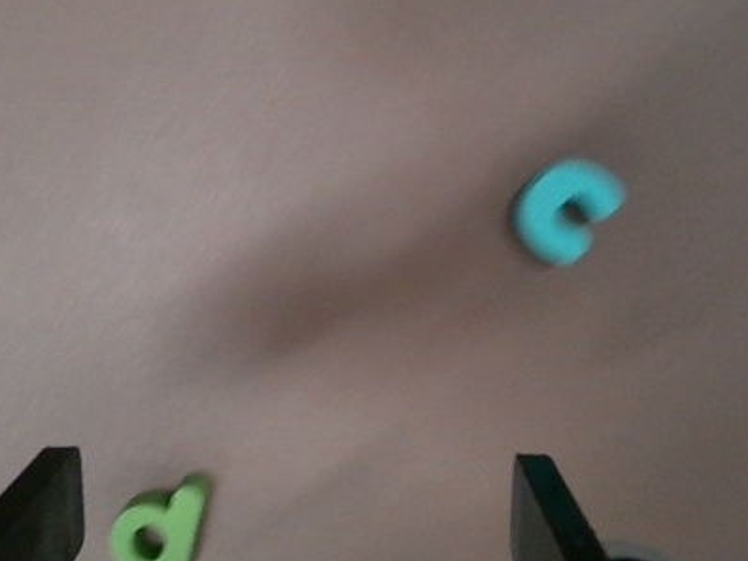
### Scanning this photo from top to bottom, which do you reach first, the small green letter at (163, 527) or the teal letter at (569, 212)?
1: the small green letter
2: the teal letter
2: the teal letter

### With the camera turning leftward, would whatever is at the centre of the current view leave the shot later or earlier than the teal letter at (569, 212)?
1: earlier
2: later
2: later

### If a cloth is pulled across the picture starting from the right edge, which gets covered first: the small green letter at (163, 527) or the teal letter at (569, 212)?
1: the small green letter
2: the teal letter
2: the teal letter

